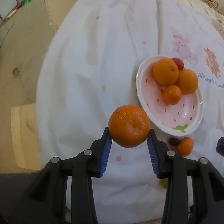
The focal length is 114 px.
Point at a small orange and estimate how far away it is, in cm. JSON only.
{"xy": [185, 146], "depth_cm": 20.4}
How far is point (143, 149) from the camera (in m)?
0.202
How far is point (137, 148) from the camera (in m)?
0.199
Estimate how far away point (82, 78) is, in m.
0.180
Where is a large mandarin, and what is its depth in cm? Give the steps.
Pixel: (129, 126)
Opposite edges: (123, 105), (134, 147)
Size in the image = sqrt((134 - 123)**2 + (147 - 105)**2) = 43 px
Physical size ~ 4.1 cm
Depth = focal length * physical size / size in the image = 114 * 4.1 / 43 = 10.9 cm
